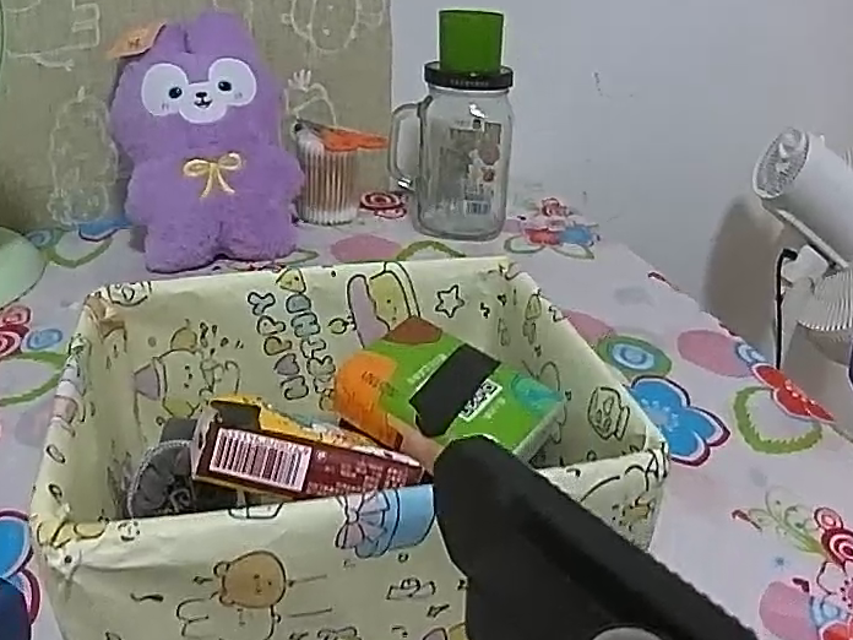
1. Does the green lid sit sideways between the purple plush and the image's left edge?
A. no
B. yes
A
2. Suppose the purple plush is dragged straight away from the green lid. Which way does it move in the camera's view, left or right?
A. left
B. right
A
